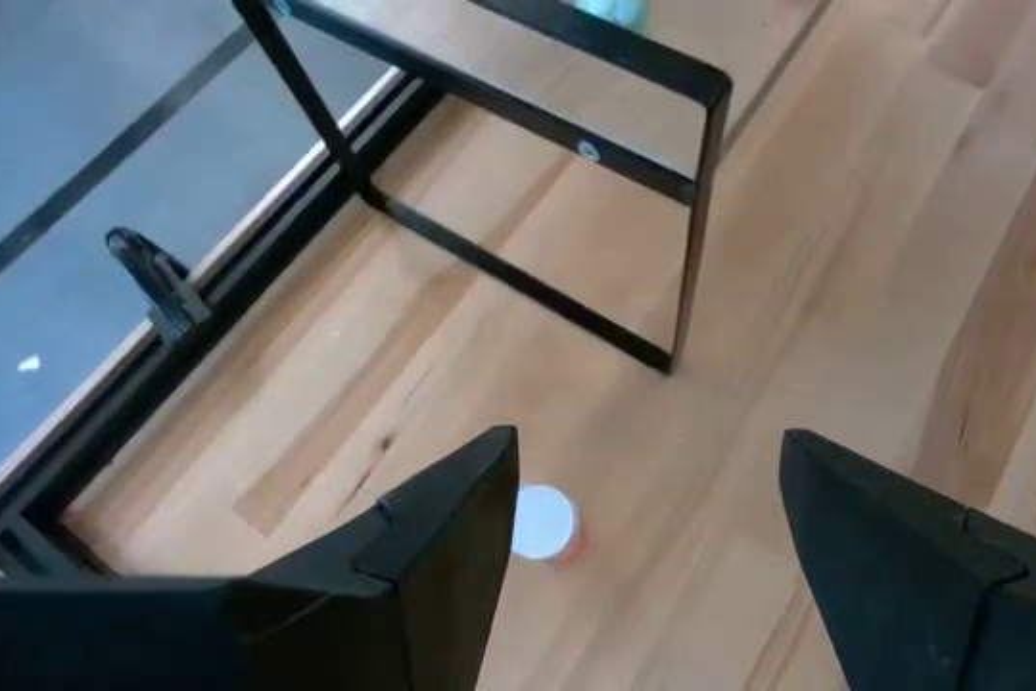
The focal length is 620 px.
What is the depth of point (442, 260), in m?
0.341
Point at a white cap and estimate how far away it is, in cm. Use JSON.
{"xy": [543, 523], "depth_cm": 22.4}
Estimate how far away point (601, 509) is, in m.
0.288
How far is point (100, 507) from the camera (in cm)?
29.8
